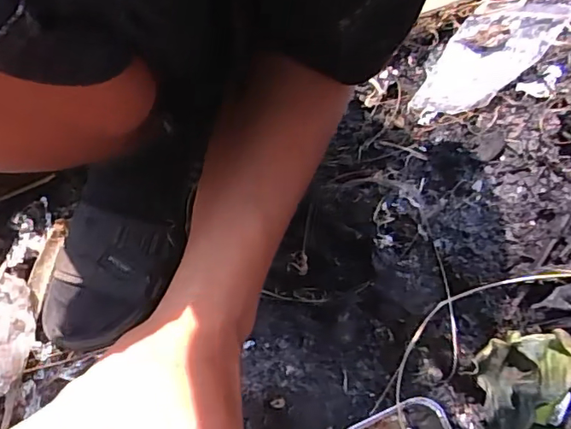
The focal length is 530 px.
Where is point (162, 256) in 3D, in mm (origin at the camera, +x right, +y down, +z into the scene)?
(-116, 39, 493)

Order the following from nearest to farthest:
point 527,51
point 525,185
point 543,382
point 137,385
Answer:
1. point 137,385
2. point 543,382
3. point 525,185
4. point 527,51

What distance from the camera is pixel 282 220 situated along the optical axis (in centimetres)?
32.7

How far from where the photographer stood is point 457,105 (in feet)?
1.464

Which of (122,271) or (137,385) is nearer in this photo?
(137,385)

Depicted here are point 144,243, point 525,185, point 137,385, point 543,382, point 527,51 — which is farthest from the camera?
point 144,243

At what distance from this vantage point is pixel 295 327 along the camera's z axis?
41.6 cm

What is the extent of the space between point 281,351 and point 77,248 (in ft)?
0.709

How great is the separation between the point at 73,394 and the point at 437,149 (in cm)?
32.8

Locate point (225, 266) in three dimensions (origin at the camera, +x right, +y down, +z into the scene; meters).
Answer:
(-0.033, 0.028, 0.293)

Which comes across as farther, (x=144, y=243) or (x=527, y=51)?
(x=144, y=243)

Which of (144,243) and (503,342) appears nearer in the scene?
(503,342)

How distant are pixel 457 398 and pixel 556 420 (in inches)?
2.43

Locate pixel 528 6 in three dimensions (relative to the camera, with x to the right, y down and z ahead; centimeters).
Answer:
(21.8, -18.8, 48.7)

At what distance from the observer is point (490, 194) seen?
399 mm

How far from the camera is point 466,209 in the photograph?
1.323 feet

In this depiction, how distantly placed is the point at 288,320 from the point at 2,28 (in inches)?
12.33

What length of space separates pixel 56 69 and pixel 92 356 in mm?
376

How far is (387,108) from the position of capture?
495 mm

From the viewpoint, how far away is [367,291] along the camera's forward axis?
1.262 feet

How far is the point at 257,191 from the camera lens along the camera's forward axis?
0.319 m

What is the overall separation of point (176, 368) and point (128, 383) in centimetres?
2.2

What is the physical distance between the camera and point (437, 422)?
35.5cm
